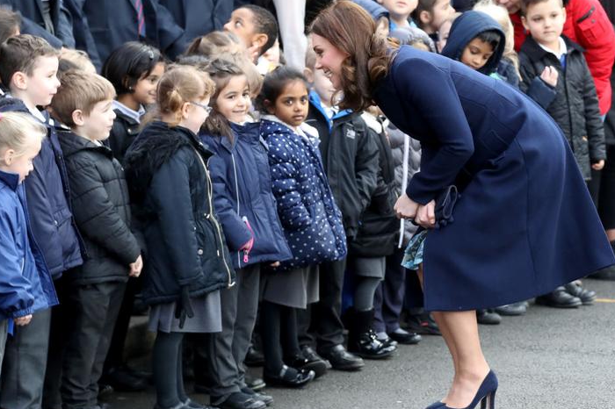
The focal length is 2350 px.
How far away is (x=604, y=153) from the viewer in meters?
16.8

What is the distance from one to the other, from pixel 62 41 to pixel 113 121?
129cm

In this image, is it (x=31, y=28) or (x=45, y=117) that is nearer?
(x=45, y=117)

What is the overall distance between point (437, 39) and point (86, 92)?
6.76 meters

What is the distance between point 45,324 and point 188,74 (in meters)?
1.54

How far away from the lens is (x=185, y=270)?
10335mm

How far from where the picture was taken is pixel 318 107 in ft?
42.8

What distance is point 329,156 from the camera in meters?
13.0

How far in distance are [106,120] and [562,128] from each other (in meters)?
6.35

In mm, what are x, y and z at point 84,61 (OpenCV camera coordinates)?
(-1036, -664, 10940)

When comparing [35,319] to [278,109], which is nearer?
[35,319]

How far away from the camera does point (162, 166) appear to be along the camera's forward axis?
10.4 m

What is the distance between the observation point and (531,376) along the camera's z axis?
12.3 metres

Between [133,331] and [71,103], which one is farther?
[133,331]

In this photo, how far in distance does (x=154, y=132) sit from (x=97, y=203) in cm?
62

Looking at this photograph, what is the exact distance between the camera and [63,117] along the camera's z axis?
408 inches

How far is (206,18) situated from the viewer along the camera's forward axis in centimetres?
1505

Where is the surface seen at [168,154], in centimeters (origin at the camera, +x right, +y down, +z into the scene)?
(-62, -22, 1043)

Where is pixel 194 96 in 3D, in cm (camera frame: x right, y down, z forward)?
(-51, -49, 1072)

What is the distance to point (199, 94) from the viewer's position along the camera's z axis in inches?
423

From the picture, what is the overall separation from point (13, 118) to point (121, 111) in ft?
8.09
